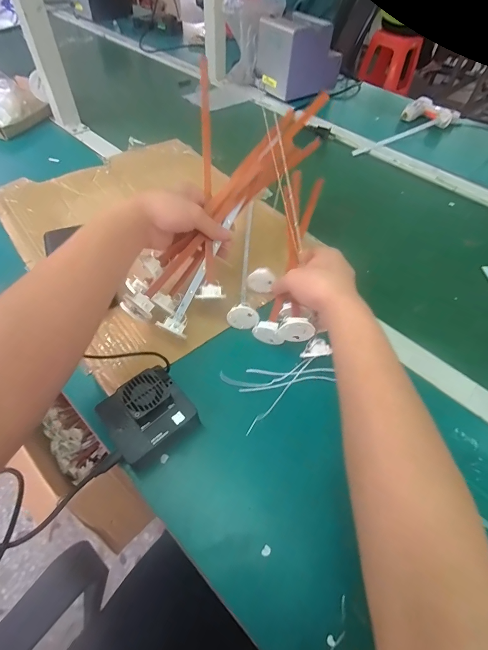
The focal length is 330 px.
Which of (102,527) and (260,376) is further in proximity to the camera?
(102,527)

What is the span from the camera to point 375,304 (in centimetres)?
47.5

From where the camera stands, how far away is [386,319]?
1.528 feet

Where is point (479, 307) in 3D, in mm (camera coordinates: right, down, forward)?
(330, -25, 467)

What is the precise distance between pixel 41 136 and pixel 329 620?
2.969ft

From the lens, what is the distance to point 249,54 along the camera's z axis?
0.872 m

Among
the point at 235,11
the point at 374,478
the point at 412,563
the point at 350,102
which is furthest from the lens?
the point at 350,102

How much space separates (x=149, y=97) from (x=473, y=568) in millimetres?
1834

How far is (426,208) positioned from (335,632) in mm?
641

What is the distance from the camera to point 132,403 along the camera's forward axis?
0.315m

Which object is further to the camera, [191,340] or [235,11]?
[235,11]

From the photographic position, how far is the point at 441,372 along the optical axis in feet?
1.304

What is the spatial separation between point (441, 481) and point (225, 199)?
0.351 m

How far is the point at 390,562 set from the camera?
20.6 cm

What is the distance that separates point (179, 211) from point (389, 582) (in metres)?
0.350

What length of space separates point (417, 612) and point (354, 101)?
46.16 inches

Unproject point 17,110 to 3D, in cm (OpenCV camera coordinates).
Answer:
(-47.6, -45.0, 69.2)

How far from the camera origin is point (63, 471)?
860 mm

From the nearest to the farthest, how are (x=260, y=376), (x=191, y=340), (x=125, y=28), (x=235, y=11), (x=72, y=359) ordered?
(x=72, y=359)
(x=260, y=376)
(x=191, y=340)
(x=235, y=11)
(x=125, y=28)

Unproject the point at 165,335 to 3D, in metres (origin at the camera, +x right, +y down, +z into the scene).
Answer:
(-0.097, 0.013, 0.411)

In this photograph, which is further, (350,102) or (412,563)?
(350,102)

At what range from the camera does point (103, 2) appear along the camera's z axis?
1.215m

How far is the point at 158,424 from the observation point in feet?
1.032
